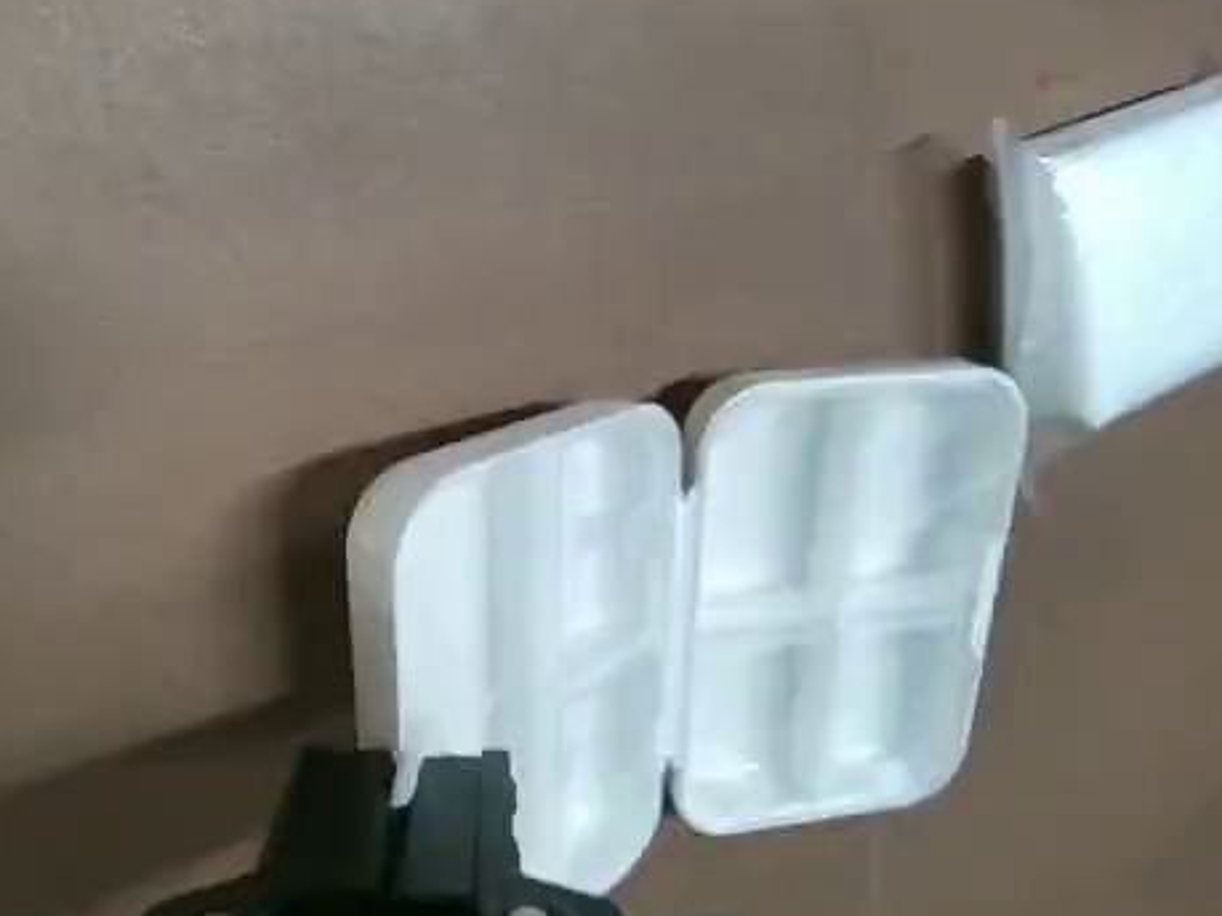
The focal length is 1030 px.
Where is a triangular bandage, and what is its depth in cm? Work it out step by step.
Location: (1148, 248)
Opposite edges: (1136, 100), (1148, 401)
Size in pixels = √((1148 − 1136)² + (401 − 100)²) = 301 px
Actual size ≈ 7.6 cm
Depth = focal length × actual size / size in pixels = 1030 × 7.6 / 301 = 26.0 cm
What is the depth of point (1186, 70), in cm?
27.7
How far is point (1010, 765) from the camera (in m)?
0.319
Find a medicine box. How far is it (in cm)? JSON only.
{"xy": [698, 605], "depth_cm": 22.5}
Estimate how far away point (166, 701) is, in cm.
18.4
